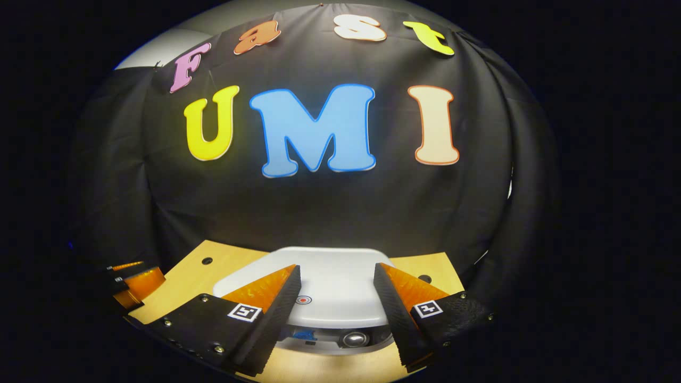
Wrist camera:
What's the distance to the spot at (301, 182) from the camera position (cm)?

Roughly 48.3 cm

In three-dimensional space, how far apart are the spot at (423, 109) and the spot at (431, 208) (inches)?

Roughly 14.3 in

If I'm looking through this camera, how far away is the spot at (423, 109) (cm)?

Roughly 39.1 cm

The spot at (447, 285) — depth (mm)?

Roughly 417 mm

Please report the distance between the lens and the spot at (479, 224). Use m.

Roughly 0.513 m

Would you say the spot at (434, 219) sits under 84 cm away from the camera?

Yes

